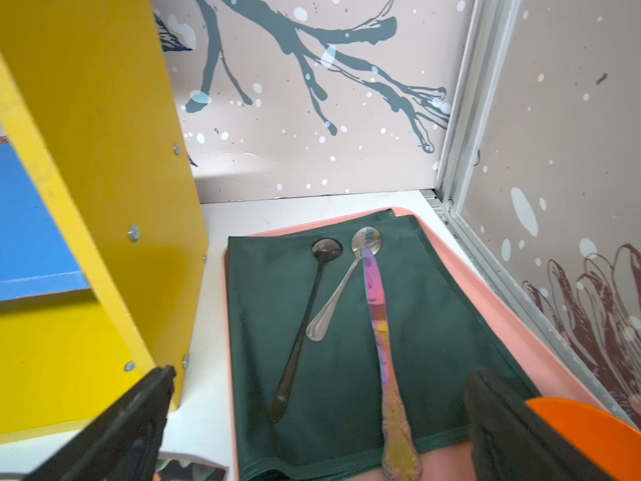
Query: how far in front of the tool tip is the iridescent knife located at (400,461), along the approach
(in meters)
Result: The iridescent knife located at (400,461) lies ahead of the gripper tips, along the gripper axis, by 0.049 meters.
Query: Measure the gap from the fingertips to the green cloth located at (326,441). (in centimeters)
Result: The distance separating the green cloth located at (326,441) from the fingertips is 15.8 centimeters.
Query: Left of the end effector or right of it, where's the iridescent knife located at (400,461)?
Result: Measured against the claw, the iridescent knife located at (400,461) lies right.
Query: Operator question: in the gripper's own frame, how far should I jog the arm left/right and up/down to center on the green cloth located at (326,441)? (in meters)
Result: In the gripper's frame, pointing the fingers straight at the green cloth located at (326,441) calls for a shift of 0.008 meters right and 0.146 meters down.
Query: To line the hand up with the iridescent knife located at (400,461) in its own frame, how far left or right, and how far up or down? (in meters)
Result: To line the gripper up with the iridescent knife located at (400,461) in its own frame, it should move 0.057 meters right and 0.144 meters down.
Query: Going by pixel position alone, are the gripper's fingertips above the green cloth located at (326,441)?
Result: Yes.
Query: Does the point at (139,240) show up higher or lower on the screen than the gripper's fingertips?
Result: In the photo, the point at (139,240) appears higher than the gripper's fingertips.
